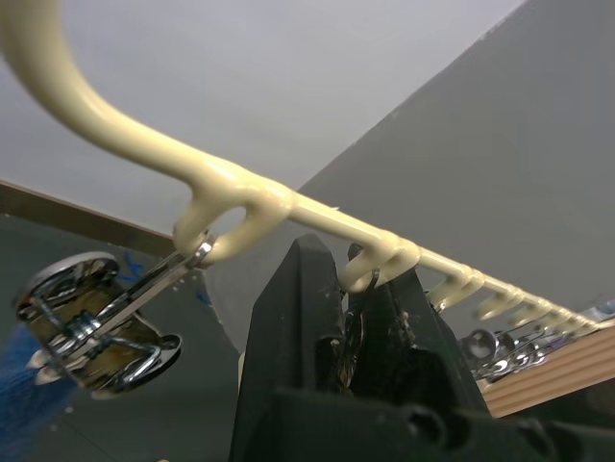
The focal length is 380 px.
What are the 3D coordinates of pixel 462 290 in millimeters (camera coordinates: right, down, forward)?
(42, 16, 104)

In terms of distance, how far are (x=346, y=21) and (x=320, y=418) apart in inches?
26.73

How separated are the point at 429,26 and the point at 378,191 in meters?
0.302

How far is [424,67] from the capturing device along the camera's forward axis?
721 millimetres

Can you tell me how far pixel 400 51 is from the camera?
680 millimetres

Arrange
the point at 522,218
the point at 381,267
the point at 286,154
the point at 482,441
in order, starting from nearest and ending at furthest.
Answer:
the point at 482,441
the point at 381,267
the point at 522,218
the point at 286,154

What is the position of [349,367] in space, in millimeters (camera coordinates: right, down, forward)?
(8, 27, 75)

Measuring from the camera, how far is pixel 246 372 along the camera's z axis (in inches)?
2.58

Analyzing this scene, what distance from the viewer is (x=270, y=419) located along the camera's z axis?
0.162 ft

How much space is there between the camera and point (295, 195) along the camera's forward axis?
0.070 metres

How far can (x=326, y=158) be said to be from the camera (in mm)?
857

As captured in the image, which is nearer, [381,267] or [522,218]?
[381,267]

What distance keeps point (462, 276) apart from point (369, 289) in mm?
35

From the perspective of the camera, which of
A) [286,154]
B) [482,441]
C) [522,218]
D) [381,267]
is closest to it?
[482,441]

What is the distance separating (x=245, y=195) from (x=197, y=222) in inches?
0.46

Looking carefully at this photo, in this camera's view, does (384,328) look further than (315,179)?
No

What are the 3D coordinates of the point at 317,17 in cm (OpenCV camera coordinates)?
(1.4, -34.3, 60.4)

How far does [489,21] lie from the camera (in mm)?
667

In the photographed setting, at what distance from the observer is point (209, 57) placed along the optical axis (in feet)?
2.036

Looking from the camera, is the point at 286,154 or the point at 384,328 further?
the point at 286,154

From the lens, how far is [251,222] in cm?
7.0

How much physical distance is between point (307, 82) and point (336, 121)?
0.115 metres
